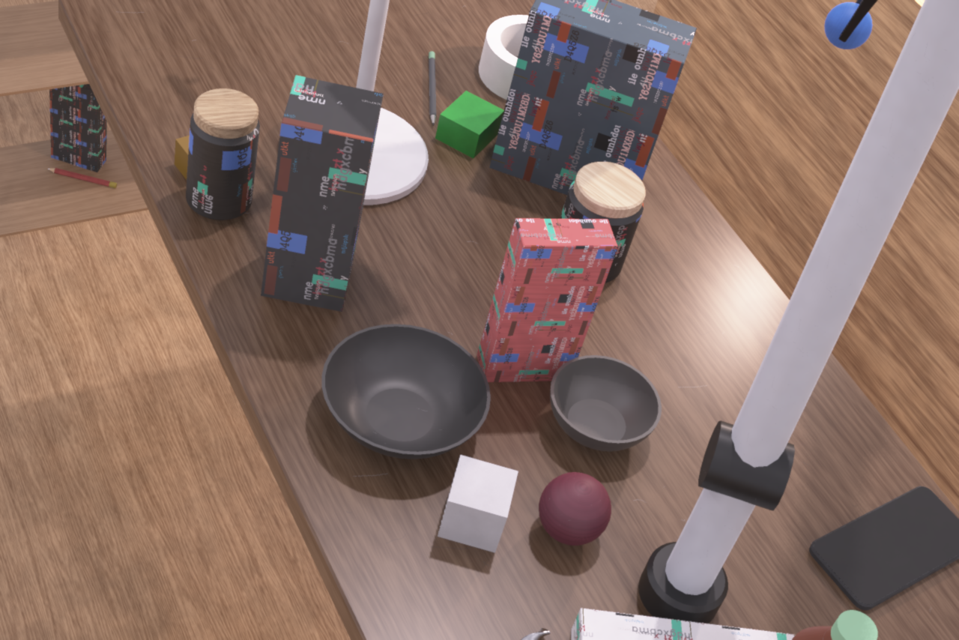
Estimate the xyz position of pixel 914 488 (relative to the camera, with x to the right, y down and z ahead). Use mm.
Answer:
(409, 158, 1369)

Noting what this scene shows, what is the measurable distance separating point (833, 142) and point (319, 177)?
0.818 metres

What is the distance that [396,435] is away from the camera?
51.04 inches

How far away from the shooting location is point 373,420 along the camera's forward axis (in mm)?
1304

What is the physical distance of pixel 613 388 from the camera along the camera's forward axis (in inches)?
54.04

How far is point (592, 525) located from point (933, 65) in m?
0.500

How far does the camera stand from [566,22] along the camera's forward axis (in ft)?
4.705

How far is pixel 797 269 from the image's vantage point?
6.407 feet

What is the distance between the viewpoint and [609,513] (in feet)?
4.041

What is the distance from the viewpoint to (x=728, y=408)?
1.403 meters

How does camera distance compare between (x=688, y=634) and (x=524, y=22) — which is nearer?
(x=688, y=634)

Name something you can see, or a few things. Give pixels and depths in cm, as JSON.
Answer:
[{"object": "pen", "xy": [432, 86], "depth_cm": 165.0}, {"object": "phone", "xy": [889, 548], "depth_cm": 131.1}]

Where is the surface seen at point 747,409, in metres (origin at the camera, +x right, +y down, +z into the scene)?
(0.197, 0.066, 1.070)

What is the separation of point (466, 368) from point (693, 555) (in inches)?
11.18

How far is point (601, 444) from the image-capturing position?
1.297m

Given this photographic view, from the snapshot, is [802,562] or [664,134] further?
[664,134]

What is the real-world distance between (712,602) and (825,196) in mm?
819

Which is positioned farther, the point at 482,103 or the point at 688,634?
the point at 482,103
